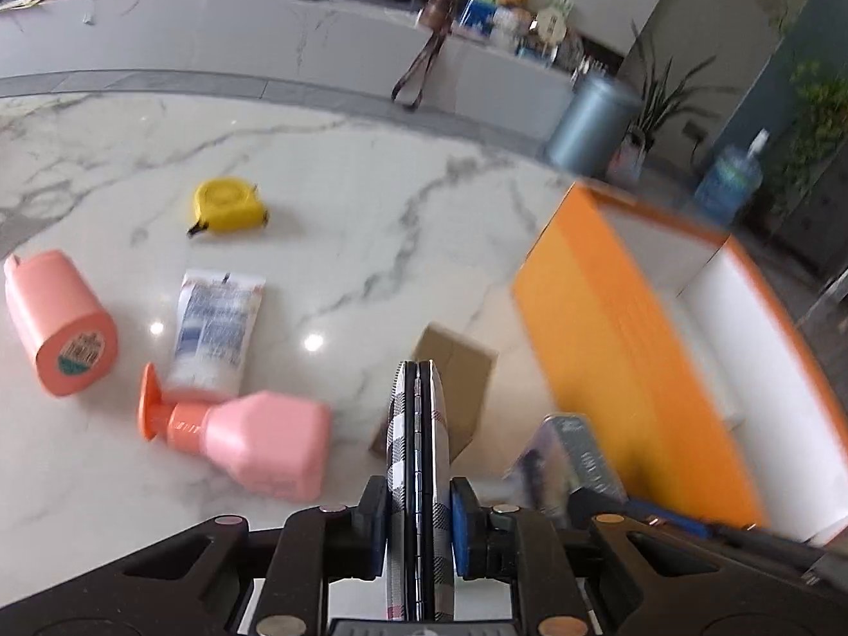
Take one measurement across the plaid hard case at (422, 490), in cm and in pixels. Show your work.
True size ~ 1.7 cm
Edges: (388, 490), (449, 490)
Size in the image = 449 - 388 = 61 px
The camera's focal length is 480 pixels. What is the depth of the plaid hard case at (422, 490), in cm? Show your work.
Depth = focal length * true size / size in the image = 480 * 1.7 / 61 = 13.4 cm
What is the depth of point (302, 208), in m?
0.391
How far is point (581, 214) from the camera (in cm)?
32.7
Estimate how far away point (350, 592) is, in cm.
21.6
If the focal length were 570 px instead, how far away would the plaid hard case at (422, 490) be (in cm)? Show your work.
Depth = focal length * true size / size in the image = 570 * 1.7 / 61 = 15.9 cm
